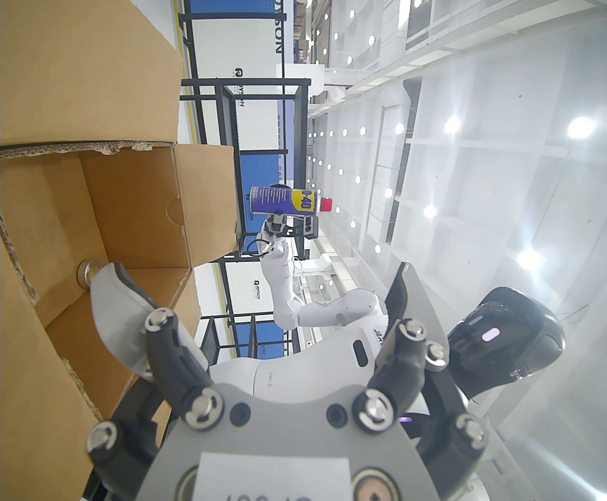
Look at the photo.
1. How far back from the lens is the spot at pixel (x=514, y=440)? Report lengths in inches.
121.6 in
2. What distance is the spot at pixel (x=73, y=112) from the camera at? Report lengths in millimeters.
144 mm
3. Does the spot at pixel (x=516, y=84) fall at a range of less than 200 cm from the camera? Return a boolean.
false
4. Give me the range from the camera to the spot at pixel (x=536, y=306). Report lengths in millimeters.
435 mm
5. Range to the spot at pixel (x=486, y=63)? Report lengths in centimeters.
315.9 cm
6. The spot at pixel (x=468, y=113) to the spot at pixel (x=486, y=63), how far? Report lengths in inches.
29.1 in
